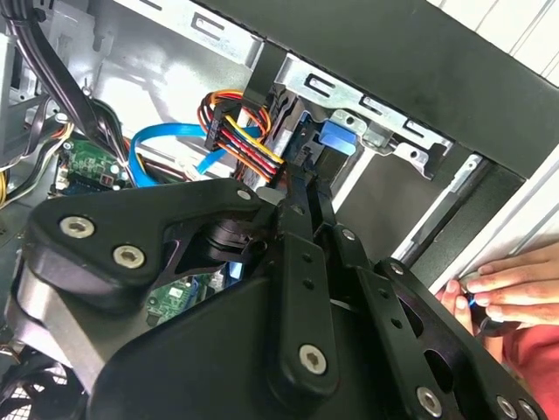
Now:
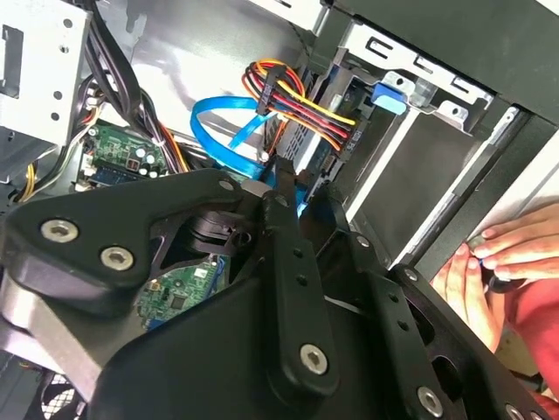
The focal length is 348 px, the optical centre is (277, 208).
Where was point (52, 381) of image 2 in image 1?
[13, 395]
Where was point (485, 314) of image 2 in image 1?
hidden
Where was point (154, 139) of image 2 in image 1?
[118, 159]
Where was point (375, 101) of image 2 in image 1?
[322, 140]
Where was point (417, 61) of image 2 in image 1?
[363, 101]
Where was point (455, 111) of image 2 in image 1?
[413, 154]
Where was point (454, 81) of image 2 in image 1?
[407, 124]
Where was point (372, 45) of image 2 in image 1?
[312, 83]
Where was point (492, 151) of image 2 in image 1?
[453, 200]
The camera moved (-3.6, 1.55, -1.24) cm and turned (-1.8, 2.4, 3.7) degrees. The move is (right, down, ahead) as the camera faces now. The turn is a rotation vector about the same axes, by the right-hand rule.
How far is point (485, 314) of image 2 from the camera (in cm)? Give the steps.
In image 1: hidden, so can't triangulate
Depth ~ 43.4 cm
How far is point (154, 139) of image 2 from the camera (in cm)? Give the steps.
In image 1: (118, 159)
Lens distortion: small
With the camera's turn undone = (118, 159) rotated by (1.8, -2.4, -3.7) degrees = (96, 158)
Disparity in x = 96 - 154 = -58 px
Pixels from centre = 96 - 277 = -181 px
Depth = (focal length * move right - pixels from centre * move ahead) / disparity = (348 * (-3.6) - (-181) * (-1.24)) / (-58) = (-1252.8 - 224.44) / (-58) = -1477.24 / (-58) = 25.5 cm
